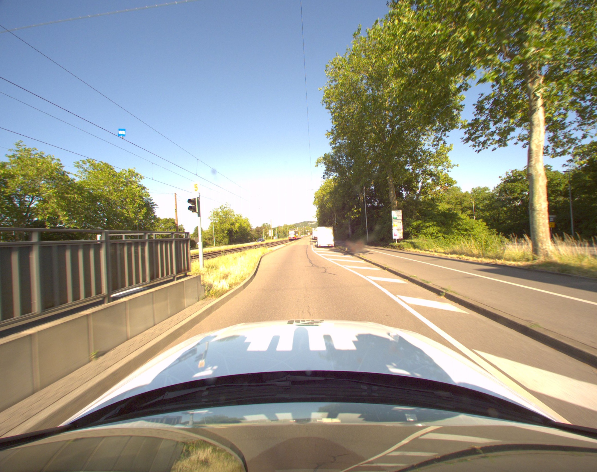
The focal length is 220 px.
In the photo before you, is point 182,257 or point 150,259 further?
point 182,257

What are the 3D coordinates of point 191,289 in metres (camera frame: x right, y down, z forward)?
(-2.35, 1.13, 4.71)

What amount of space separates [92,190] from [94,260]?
40.1m

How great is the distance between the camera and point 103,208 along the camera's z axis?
31000 millimetres

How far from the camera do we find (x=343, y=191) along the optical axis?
33872 mm

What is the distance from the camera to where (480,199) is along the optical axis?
52.5 m

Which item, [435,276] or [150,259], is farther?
[435,276]

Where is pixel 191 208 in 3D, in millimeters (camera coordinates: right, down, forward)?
(-4206, -966, 8458)

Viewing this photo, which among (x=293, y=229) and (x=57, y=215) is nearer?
(x=57, y=215)

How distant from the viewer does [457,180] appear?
24.1m

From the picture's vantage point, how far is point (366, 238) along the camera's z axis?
2882cm

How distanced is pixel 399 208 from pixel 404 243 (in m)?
4.58

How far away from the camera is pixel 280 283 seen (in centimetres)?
728

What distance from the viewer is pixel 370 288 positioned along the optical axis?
611 cm

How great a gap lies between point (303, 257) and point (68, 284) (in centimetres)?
1348

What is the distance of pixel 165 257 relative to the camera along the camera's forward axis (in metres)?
4.14

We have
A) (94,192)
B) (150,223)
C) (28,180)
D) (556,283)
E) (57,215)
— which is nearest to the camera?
(556,283)

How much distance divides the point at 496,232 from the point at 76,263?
79.2 feet

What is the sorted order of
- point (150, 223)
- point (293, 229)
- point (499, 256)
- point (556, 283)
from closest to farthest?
point (556, 283) → point (499, 256) → point (150, 223) → point (293, 229)

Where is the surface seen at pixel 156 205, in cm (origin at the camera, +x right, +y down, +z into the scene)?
(-2383, -462, 3634)

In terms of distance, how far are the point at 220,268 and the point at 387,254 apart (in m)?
10.3

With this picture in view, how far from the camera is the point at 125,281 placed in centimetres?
326

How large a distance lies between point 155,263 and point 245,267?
531cm
